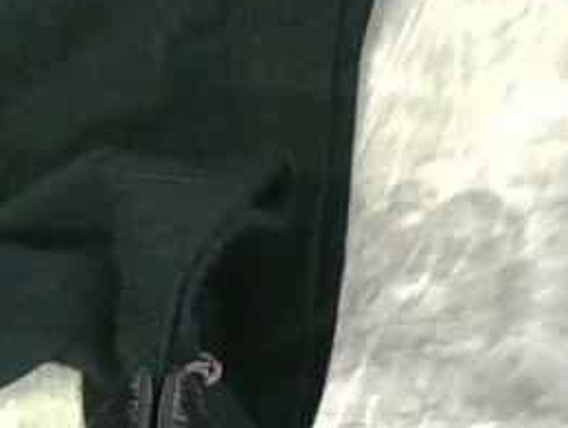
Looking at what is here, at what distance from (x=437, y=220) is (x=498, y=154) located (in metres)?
0.023

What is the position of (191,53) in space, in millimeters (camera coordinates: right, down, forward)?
(-23, -40, 219)

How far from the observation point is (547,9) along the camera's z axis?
23.5 cm

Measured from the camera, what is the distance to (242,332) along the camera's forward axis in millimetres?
222

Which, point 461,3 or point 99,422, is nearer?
point 99,422

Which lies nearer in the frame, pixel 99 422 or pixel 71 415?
pixel 99 422

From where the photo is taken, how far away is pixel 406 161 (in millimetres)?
233

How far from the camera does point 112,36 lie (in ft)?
0.712

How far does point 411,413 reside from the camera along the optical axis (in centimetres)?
23.8

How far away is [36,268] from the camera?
214 millimetres

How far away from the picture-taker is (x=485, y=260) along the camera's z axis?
237 mm

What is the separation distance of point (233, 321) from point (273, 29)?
0.074 m

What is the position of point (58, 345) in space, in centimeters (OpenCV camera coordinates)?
(-5.8, 3.4, 21.5)

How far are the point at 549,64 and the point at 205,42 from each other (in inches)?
3.54

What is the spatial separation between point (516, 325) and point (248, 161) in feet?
0.281

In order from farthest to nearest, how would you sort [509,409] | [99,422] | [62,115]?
1. [509,409]
2. [62,115]
3. [99,422]

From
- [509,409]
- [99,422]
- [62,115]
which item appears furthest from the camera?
[509,409]

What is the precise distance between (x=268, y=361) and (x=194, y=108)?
2.68 inches

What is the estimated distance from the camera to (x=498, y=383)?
0.788 feet

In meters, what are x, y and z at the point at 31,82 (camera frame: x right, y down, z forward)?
(-0.064, -0.033, 0.215)

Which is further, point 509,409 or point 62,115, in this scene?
point 509,409

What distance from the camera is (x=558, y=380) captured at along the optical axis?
9.55 inches
